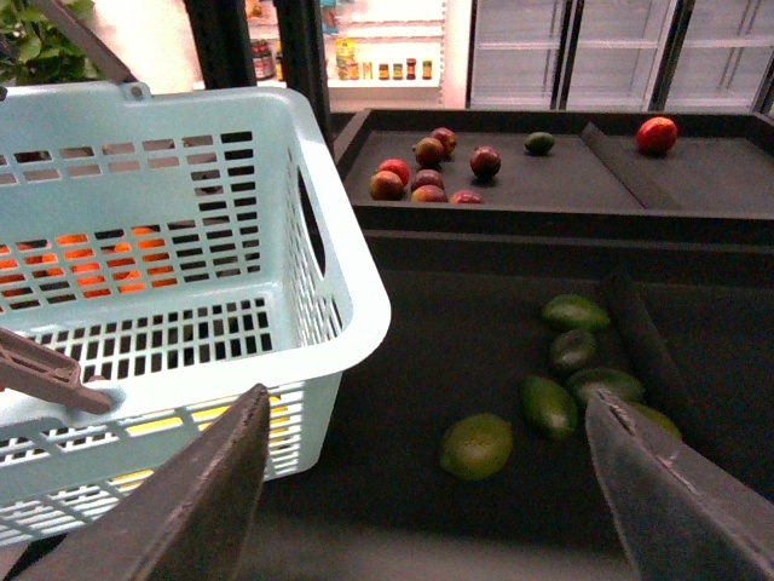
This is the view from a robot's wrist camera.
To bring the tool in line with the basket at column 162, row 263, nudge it left.
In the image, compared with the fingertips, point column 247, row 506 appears lower.
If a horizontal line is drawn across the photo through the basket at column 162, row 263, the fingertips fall below it.
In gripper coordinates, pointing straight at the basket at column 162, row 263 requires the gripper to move down.
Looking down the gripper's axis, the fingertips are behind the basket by 32.4 centimeters.
